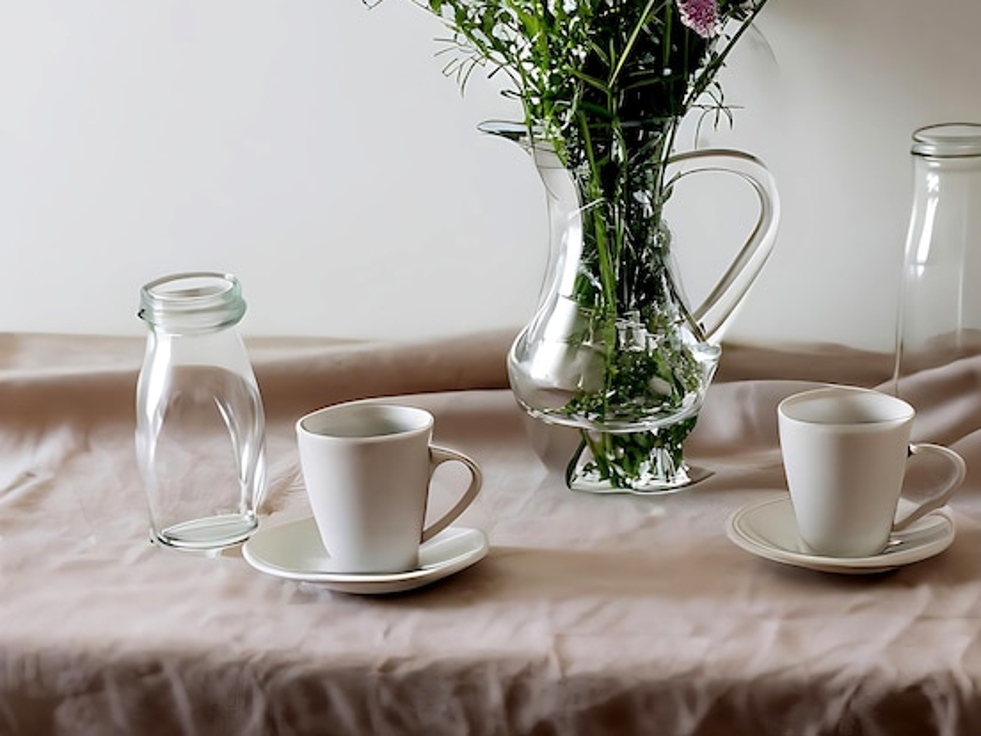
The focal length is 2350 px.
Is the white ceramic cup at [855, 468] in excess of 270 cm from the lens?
no

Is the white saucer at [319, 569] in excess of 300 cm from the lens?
no

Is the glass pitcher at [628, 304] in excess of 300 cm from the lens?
no

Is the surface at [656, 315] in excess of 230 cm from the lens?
no

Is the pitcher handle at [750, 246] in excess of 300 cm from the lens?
no

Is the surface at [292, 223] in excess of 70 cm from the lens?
yes

